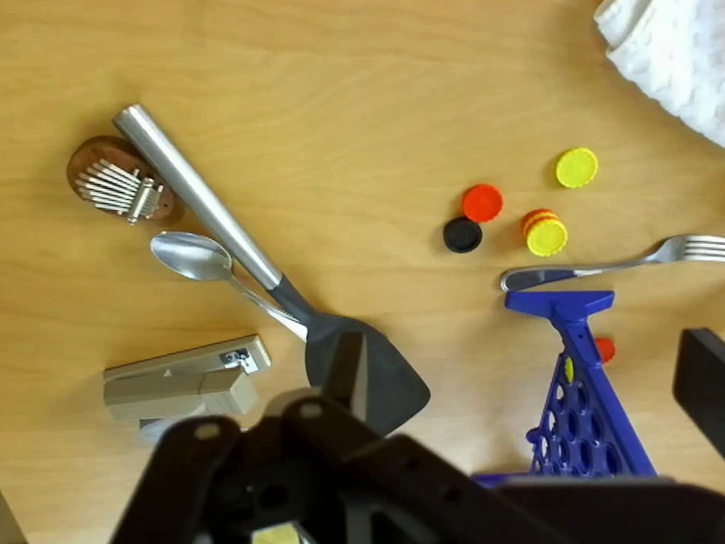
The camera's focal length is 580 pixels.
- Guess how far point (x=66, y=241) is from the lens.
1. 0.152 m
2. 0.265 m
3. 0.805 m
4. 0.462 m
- 4
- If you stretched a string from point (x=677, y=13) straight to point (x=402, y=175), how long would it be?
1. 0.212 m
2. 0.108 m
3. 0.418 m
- 1
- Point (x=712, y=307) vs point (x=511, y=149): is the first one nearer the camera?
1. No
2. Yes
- 1
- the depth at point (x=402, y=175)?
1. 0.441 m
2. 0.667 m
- 1
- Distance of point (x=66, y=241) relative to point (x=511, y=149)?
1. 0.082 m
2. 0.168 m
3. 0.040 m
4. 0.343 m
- 4
